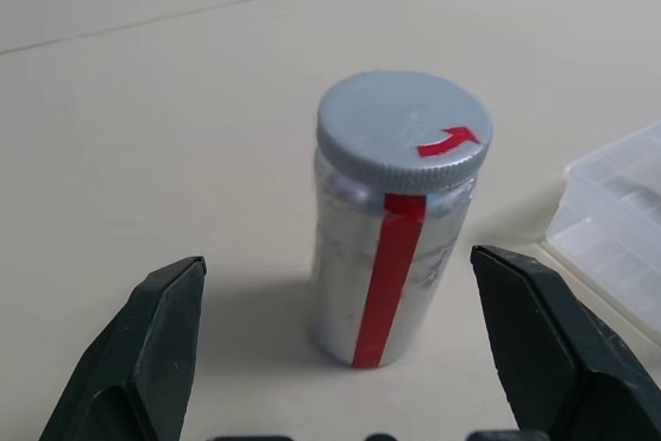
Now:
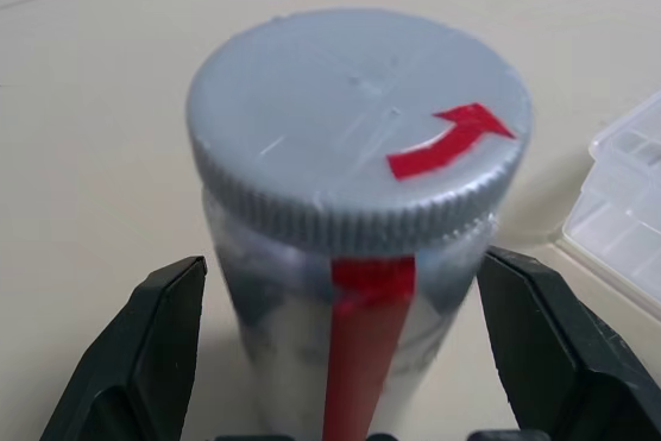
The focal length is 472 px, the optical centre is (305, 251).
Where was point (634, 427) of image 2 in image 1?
on the gripper
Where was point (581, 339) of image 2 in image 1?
on the gripper
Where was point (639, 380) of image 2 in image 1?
on the gripper
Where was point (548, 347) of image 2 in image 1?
on the gripper
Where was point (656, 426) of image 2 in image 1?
on the gripper
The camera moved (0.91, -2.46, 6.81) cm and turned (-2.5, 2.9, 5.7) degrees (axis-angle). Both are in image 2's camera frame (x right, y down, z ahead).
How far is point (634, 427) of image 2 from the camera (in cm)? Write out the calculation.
Same point in image 1: it moves with the camera, so can't triangulate
Depth by eye ≈ 7.2 cm
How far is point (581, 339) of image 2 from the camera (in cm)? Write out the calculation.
Same point in image 1: it moves with the camera, so can't triangulate
Depth by eye ≈ 8.3 cm
